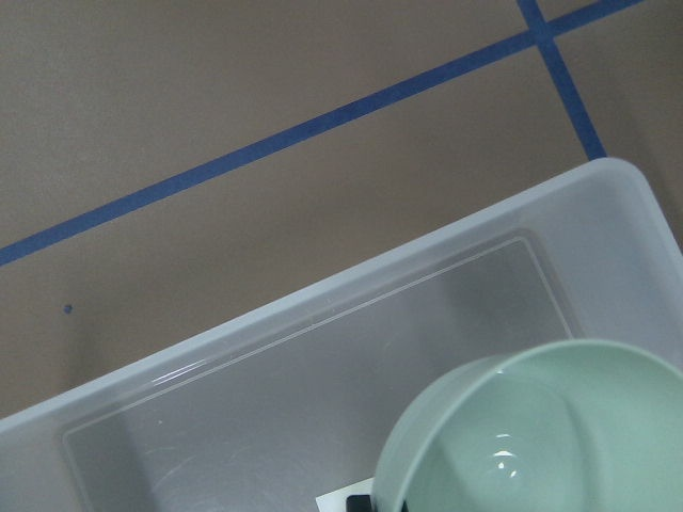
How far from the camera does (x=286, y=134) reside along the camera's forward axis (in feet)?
0.961

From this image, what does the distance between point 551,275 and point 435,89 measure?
125mm

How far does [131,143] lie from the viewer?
0.299 metres

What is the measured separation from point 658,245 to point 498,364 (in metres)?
0.160

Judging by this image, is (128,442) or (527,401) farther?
(128,442)

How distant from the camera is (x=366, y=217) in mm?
286

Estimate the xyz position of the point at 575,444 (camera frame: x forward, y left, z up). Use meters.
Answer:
(0.210, -0.099, -0.079)

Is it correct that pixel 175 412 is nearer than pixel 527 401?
No

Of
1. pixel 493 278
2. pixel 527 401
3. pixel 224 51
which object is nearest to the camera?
pixel 527 401

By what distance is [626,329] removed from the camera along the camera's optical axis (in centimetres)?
27.2

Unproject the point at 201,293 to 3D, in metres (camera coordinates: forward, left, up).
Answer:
(0.290, 0.082, -0.020)

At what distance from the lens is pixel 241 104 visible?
296mm

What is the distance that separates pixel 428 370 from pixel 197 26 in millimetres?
246

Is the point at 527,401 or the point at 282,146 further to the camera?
the point at 282,146

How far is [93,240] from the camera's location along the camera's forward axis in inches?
11.70

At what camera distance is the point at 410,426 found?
17.9 centimetres

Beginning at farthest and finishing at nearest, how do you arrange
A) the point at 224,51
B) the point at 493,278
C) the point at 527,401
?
1. the point at 224,51
2. the point at 493,278
3. the point at 527,401

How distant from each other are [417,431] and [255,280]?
0.490 ft

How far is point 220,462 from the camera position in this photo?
28.2cm

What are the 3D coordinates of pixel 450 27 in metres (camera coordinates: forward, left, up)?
(0.290, -0.064, 0.135)

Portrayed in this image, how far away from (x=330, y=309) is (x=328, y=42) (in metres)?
0.158

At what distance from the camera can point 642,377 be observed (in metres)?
0.177

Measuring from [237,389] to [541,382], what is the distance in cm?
16.4
